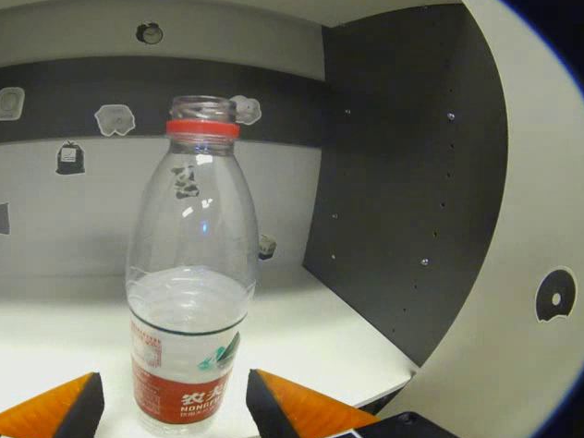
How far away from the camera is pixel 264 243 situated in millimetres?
445

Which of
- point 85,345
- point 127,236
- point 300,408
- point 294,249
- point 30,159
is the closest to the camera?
point 300,408

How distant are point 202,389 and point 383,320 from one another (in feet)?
0.85

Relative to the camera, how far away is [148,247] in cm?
11.1

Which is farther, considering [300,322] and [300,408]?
[300,322]

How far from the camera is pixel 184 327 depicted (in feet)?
0.35

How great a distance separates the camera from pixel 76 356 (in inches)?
7.09

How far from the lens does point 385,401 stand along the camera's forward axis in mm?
269

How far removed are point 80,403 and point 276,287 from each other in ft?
1.09

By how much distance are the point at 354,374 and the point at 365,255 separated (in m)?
0.17

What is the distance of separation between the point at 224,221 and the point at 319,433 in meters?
0.10

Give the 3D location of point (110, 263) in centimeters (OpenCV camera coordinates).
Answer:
(-23.7, 6.8, 33.2)

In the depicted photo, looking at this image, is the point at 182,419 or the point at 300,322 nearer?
the point at 182,419

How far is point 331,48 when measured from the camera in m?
0.38

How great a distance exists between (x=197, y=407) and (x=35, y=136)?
1.181 ft

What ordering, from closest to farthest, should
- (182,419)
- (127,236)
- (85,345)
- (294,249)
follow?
(182,419) → (85,345) → (127,236) → (294,249)

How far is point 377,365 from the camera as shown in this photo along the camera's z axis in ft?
0.88

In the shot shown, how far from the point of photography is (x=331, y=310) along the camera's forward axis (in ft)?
1.21

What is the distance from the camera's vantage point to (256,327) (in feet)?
0.99

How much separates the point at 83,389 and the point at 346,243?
356 mm

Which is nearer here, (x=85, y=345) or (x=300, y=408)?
(x=300, y=408)

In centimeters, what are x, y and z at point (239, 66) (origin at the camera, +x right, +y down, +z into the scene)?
(-4.8, -23.0, 34.6)

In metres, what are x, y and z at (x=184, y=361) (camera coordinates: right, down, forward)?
(-0.042, 0.072, 0.109)
